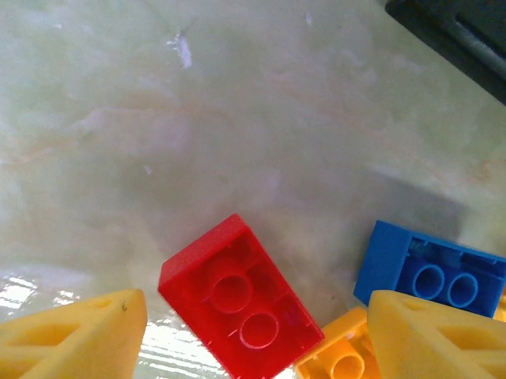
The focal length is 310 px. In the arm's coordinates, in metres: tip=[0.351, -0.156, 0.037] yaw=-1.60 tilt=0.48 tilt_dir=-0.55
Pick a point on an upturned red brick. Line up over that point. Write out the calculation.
Upturned red brick: at (241, 309)
Spot straight below the gripper: (256, 285)
Error right in the picture ≈ -0.005 m
Error up in the picture ≈ -0.007 m
Picture right, in the arm's axes = (cos(yaw), sin(yaw)) = (cos(-1.60), sin(-1.60)) = (-0.029, -1.000)
Picture up, in the arm's axes = (-sin(yaw), cos(yaw)) = (1.000, -0.029)
Move = error right × picture right + error up × picture up = -0.005 × (-0.029, -1.000) + (-0.007) × (1.000, -0.029) = (-0.007, 0.005) m
Goal = tip + move = (0.351, -0.156) + (-0.007, 0.005) = (0.344, -0.151) m
Length of the move = √((-0.007)² + 0.005²) = 0.009 m
Lined up to begin with (within 0.02 m)? 0.009 < 0.02, so yes
